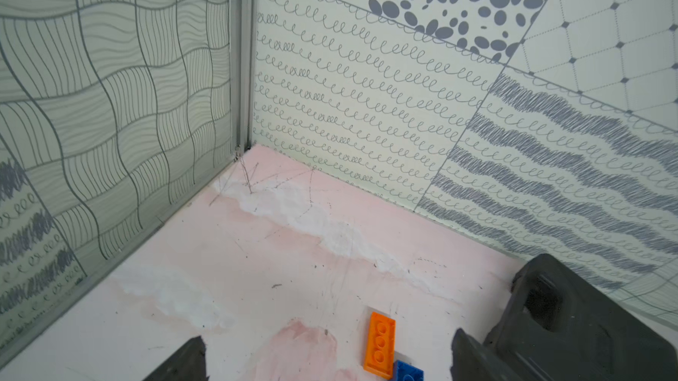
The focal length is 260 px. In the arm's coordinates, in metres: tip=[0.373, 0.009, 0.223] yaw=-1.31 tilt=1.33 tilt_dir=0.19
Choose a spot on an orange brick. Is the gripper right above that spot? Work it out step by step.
Orange brick: pixel (382, 329)
Where the gripper would land: below the image
Offset right in the image ~ 0.121 m
Offset up in the image ~ 0.107 m
Image right, in the arm's axes = (cos(yaw), sin(yaw)) = (cos(-1.31), sin(-1.31)) = (0.258, -0.966)
Image up, in the arm's axes = (-sin(yaw), cos(yaw)) = (0.966, 0.258)
Move = offset right * image right + offset up * image up = 0.121 * (0.258, -0.966) + 0.107 * (0.966, 0.258) = (0.135, -0.089) m
Target = tip + move = (0.373, 0.009) + (0.135, -0.089) = (0.508, -0.080) m
Distance to move = sqrt(0.135**2 + (-0.089)**2) = 0.162 m
Lined up (within 0.02 m)? 0.162 >= 0.02, so no
